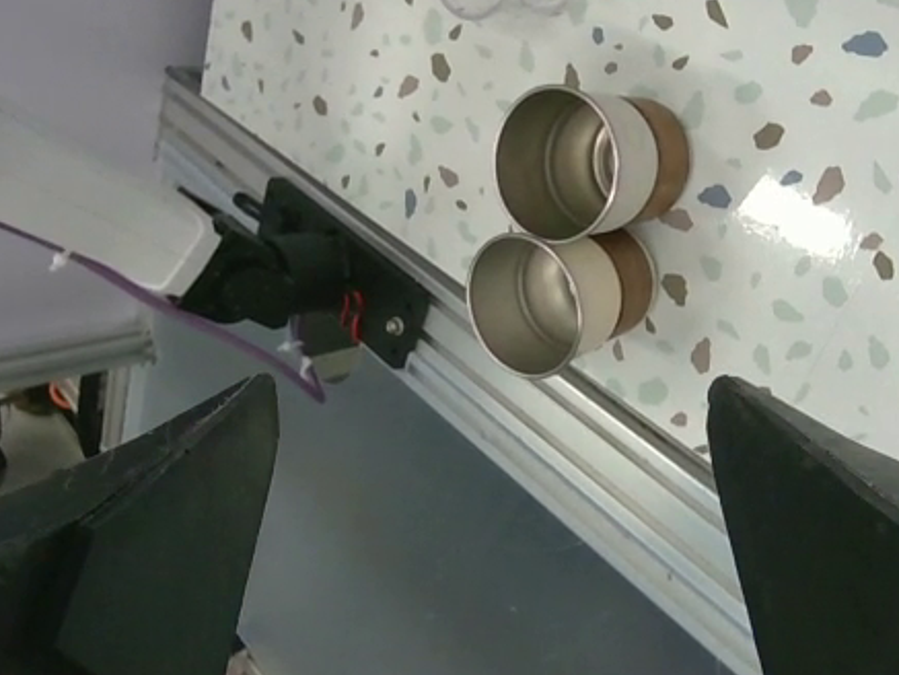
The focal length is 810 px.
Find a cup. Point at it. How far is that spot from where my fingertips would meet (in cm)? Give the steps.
Where the fingertips would meet: pixel (489, 392), depth ~ 14.9 cm
Cup: pixel (589, 163), depth ~ 46.0 cm
Ahead = object depth - fingertip depth = 46.0 - 14.9 = 31.1 cm
Right of the fingertips ~ 5.3 cm
Down from the fingertips ~ -9.2 cm
Straight-line distance = sqrt(ahead**2 + right**2 + down**2) = sqrt(31.1**2 + 5.3**2 + (-9.2)**2) = 32.9 cm
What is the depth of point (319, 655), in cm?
75.6
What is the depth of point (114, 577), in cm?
8.5
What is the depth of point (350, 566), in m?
0.701
